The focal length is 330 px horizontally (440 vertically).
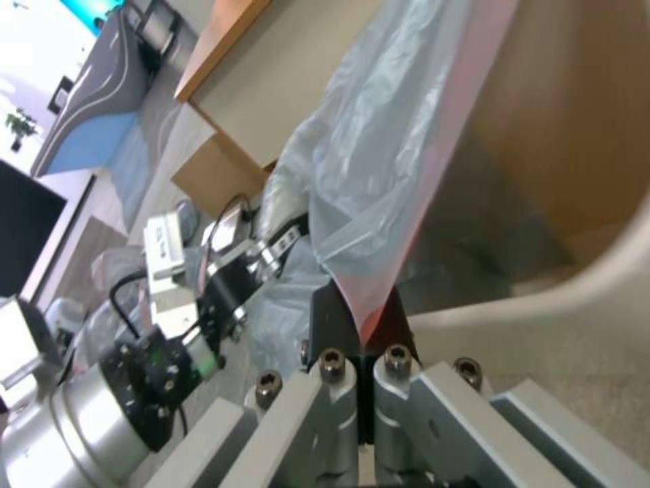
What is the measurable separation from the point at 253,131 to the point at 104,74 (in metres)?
5.604

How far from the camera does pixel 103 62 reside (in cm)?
481.3

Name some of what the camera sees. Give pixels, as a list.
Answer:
- garbage bag (379, 203)

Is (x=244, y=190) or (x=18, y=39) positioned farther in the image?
(x=18, y=39)

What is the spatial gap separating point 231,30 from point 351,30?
0.141 metres

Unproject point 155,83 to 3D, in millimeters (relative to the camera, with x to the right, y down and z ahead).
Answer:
(-2741, -1963, 5277)

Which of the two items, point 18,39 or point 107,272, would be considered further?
point 18,39

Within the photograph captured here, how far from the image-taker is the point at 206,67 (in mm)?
436

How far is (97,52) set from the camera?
477.2cm

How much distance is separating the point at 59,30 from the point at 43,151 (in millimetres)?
1385

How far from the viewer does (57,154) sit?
4623 millimetres

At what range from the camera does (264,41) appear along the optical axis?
408 mm

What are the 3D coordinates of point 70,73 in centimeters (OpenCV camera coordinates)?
(-380.1, -192.6, 487.2)

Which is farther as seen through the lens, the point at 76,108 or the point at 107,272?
the point at 76,108

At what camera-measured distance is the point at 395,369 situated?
9.3cm

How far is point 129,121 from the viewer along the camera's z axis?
16.745 feet

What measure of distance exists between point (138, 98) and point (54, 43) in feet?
3.822

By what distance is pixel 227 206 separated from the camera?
1.270m
